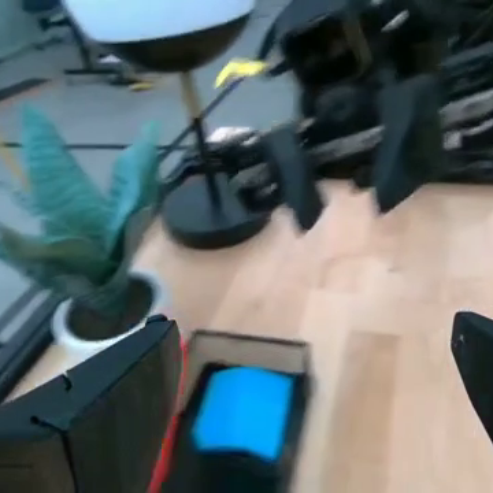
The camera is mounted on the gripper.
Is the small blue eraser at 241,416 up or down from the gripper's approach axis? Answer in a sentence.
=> For pointing at the small blue eraser at 241,416, the required vertical shift in the gripper's frame is down.
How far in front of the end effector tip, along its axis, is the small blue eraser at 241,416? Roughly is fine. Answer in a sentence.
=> Only counting the approach direction, the small blue eraser at 241,416 is forward of the fingertip plane by 0.18m.
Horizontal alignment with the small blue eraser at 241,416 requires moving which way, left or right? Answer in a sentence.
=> For alignment with the small blue eraser at 241,416, the direction of travel is left.
